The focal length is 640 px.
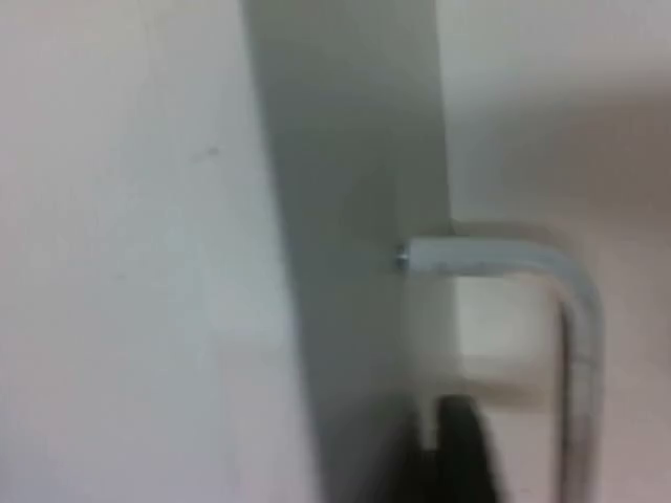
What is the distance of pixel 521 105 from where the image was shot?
0.121m

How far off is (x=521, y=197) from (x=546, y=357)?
0.034m

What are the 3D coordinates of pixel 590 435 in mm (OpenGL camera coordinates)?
(53, -36, -136)

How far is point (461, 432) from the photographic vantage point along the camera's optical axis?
0.330ft

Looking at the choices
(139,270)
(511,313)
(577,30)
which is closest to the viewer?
(577,30)

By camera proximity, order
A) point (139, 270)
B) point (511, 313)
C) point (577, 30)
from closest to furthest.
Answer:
point (577, 30)
point (511, 313)
point (139, 270)

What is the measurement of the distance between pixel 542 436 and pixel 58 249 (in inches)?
5.48

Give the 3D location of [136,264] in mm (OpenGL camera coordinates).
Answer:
(-56, 0, -177)

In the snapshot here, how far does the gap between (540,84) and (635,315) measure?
0.156ft

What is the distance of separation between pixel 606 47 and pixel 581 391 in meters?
0.067

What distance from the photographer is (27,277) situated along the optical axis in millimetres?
194

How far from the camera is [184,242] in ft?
0.549

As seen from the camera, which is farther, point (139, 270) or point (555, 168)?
point (139, 270)

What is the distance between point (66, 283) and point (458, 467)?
139mm

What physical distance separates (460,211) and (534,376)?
0.126 ft

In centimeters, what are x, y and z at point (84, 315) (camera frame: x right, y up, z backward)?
(-7.5, -1.5, -18.9)

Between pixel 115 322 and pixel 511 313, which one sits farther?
pixel 115 322

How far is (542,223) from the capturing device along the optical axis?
4.97 inches

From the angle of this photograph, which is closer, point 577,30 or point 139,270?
point 577,30

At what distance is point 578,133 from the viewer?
118 mm

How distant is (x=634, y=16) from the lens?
0.108m

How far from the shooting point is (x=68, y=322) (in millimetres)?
192

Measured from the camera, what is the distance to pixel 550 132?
0.120 metres
